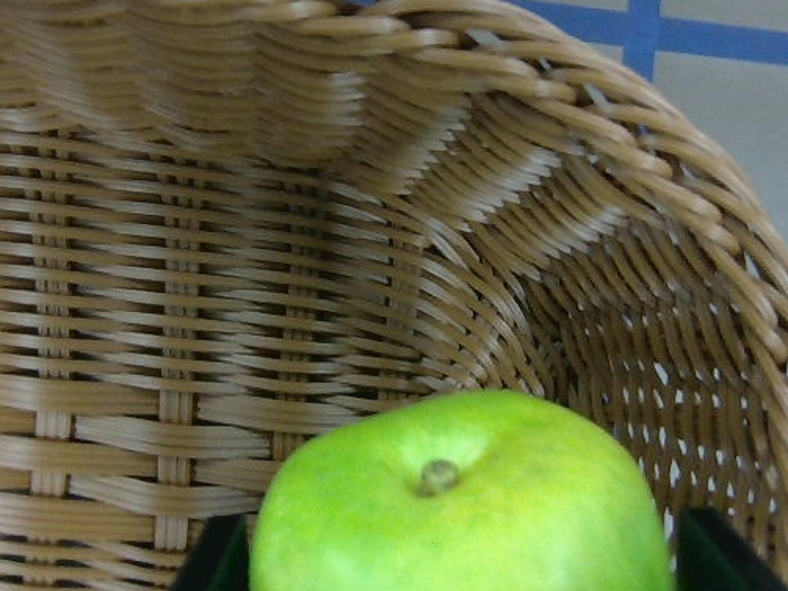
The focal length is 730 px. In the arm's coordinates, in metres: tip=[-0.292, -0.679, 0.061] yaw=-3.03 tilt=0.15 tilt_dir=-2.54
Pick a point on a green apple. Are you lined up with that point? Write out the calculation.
Green apple: at (475, 518)
Spot straight below the gripper: (457, 530)
Gap right in the picture ~ -0.003 m
Gap up in the picture ~ 0.015 m
Picture right, in the arm's axes = (cos(yaw), sin(yaw)) = (cos(-3.03), sin(-3.03)) = (-0.994, -0.111)
Picture up, in the arm's axes = (-sin(yaw), cos(yaw)) = (0.111, -0.994)
Move = gap right * picture right + gap up * picture up = -0.003 * (-0.994, -0.111) + 0.015 * (0.111, -0.994) = (0.005, -0.015) m
Target = tip + move = (-0.292, -0.679) + (0.005, -0.015) = (-0.287, -0.694) m
Length of the move = sqrt(0.005**2 + (-0.015)**2) = 0.016 m
Lined up (within 0.02 m)? 0.016 < 0.02, so yes
